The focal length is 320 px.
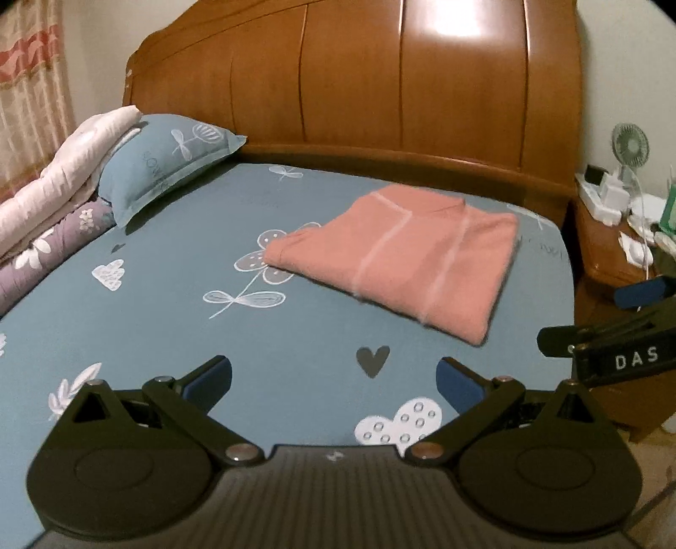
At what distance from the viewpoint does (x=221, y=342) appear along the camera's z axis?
361 millimetres

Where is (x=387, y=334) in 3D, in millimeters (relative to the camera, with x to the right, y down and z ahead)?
(60, 57, 345)

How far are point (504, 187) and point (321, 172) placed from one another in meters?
0.431

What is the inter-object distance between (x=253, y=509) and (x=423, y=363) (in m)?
0.290

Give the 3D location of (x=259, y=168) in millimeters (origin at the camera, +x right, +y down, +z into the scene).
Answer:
(-207, -319, 811)

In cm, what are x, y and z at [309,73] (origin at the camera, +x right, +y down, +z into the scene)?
(-5.9, -50.6, 62.8)

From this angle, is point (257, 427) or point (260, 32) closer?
point (257, 427)

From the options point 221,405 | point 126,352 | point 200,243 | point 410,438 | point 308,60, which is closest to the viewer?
point 410,438

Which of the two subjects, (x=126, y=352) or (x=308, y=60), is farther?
(x=308, y=60)

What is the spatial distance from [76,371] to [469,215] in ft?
2.031

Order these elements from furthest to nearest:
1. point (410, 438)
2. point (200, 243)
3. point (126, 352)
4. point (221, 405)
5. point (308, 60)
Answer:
point (308, 60) > point (200, 243) > point (126, 352) > point (221, 405) > point (410, 438)

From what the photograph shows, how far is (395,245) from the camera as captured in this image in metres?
0.381

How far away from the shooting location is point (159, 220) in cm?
65.2

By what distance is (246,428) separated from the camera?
0.272 metres

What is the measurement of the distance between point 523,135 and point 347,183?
0.394 meters

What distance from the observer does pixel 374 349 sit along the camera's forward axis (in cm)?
33.1

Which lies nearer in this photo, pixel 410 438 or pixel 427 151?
pixel 410 438

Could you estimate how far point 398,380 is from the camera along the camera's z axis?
11.77 inches

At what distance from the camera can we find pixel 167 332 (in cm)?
38.0

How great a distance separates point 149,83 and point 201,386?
1.450 metres

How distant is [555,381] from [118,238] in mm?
865

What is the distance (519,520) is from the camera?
1.35 inches

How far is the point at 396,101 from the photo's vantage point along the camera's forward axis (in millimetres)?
568
